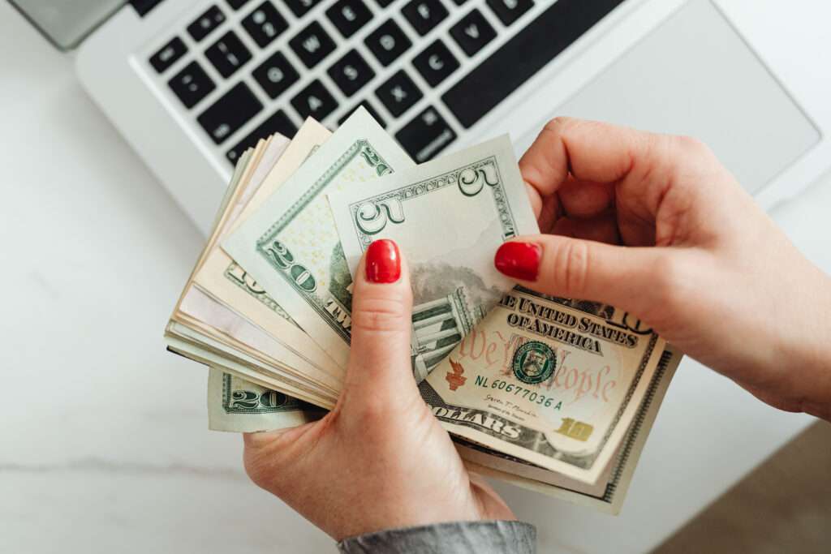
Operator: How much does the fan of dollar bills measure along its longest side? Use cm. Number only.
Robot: 17.0
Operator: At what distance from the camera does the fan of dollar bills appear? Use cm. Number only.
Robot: 34.0
